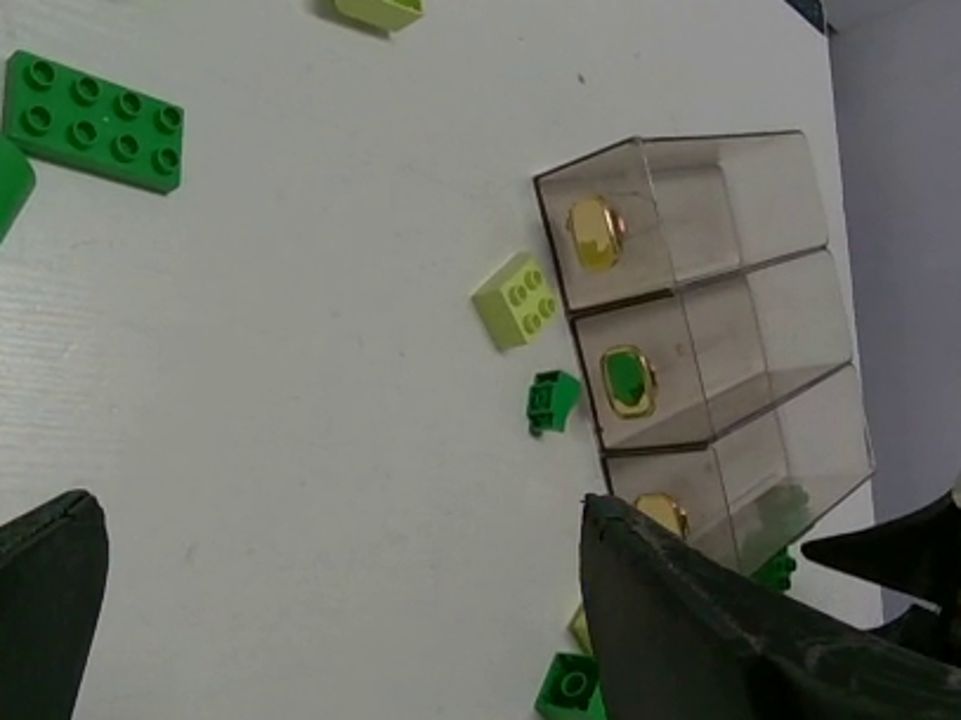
Question: What gripper opening do I need for the small green brick at pixel [67, 116]?
Answer: around 0.034 metres

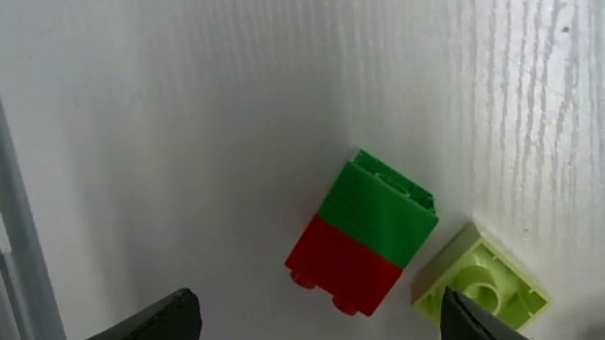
Question: What gripper opening do I need for the dark green brick at pixel [382, 207]?
Answer: around 0.031 metres

